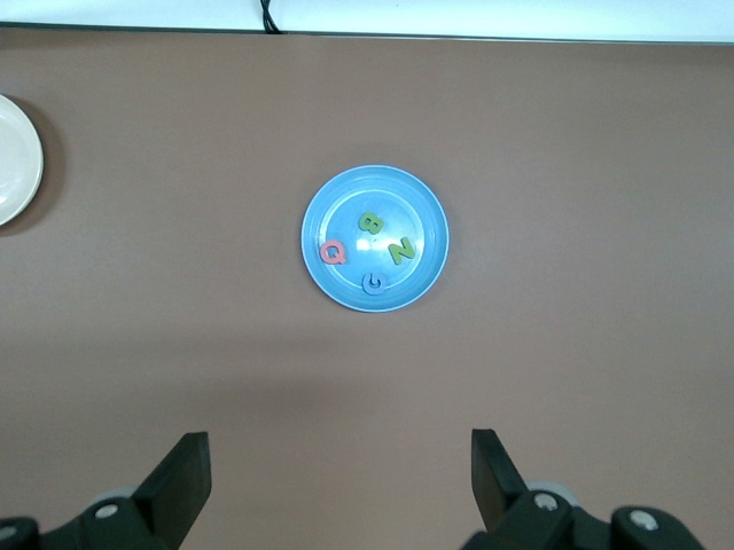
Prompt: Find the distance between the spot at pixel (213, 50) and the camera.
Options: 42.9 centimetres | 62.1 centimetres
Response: 62.1 centimetres

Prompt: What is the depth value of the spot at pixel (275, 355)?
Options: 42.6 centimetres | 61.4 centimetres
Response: 61.4 centimetres

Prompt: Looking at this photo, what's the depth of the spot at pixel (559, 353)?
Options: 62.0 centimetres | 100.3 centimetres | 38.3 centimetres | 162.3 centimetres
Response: 62.0 centimetres

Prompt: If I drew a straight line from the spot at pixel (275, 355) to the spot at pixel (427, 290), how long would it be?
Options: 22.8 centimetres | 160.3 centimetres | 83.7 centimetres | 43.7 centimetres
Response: 22.8 centimetres

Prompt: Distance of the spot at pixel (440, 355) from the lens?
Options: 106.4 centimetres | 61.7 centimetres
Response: 61.7 centimetres

